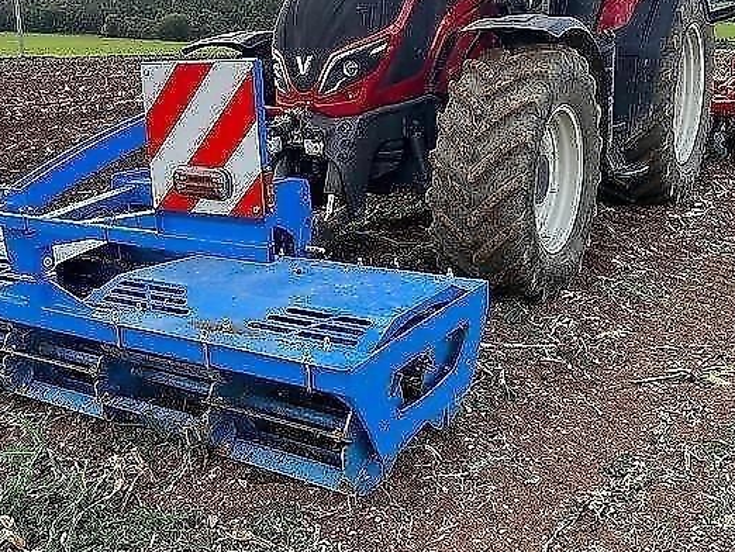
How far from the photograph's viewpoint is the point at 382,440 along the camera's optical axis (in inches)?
120

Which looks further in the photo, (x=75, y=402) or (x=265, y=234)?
(x=75, y=402)

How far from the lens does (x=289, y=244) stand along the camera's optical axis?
3510 mm

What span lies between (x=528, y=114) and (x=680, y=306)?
1462 millimetres

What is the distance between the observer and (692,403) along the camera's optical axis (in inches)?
151

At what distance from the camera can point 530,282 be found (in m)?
4.42

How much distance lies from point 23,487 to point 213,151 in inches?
52.3

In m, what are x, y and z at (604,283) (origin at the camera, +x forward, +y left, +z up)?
(5.18, -1.28, -0.04)

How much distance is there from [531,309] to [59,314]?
233cm

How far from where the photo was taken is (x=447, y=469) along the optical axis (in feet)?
11.0

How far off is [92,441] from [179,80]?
4.65 feet

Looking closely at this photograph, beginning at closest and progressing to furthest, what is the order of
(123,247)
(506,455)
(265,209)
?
(265,209)
(506,455)
(123,247)

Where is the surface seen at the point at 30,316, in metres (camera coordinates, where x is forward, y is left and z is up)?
(3.49, 1.28, -0.15)

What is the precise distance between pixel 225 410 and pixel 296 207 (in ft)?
2.49

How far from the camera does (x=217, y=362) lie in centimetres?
310

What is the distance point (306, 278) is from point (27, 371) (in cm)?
124

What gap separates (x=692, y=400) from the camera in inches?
152

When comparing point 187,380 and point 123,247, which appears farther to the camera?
point 123,247

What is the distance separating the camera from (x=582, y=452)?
3.47m

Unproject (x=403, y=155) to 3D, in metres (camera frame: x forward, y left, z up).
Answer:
(4.88, -0.18, 0.63)

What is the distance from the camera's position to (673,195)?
21.2ft

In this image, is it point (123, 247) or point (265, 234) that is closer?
point (265, 234)

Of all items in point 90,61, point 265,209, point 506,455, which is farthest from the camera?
point 90,61
